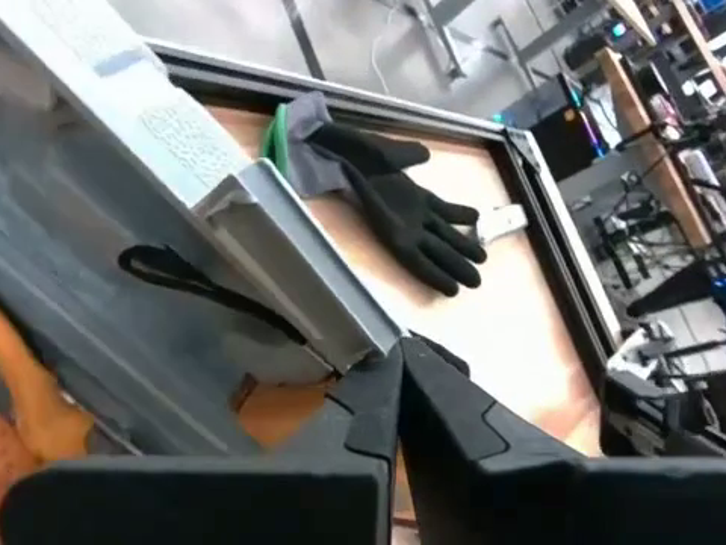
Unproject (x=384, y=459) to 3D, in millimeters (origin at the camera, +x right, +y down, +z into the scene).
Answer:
(3, 23, 59)

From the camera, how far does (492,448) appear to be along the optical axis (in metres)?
0.061

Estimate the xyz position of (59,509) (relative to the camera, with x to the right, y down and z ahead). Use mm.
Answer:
(-23, 18, 35)

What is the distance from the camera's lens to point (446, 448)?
0.223ft

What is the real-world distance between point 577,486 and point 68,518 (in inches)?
1.49

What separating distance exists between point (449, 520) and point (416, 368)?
28 millimetres

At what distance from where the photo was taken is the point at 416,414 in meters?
0.085

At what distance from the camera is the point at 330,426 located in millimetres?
67

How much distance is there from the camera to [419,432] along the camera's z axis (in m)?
0.083

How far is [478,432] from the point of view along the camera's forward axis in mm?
66

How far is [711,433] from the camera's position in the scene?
0.844 ft

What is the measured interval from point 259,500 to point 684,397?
301 mm

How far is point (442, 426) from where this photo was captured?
70 mm

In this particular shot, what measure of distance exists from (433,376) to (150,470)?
0.058m

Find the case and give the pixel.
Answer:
(189, 326)
